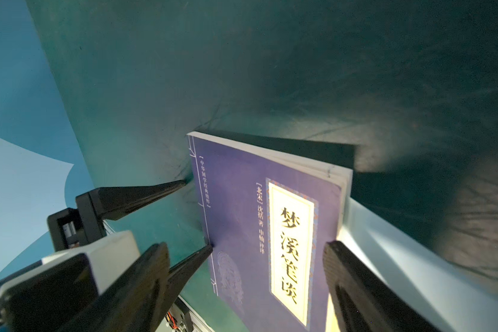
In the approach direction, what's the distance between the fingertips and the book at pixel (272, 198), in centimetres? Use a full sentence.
Along the tool axis, the book at pixel (272, 198) sits beyond the tool tip by 3.9 centimetres.
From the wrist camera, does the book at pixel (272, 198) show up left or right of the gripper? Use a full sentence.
Compared with the jaws, the book at pixel (272, 198) is off to the right.
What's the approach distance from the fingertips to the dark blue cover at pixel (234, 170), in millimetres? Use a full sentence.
Moving straight along its axis, the tool tip reaches the level of the dark blue cover at pixel (234, 170) after 61 millimetres.
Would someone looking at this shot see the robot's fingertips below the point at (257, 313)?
No.
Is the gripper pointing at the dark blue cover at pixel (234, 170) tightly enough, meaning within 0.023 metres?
yes
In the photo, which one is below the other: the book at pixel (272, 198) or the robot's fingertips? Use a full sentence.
The robot's fingertips appear below the book at pixel (272, 198) in the photo.
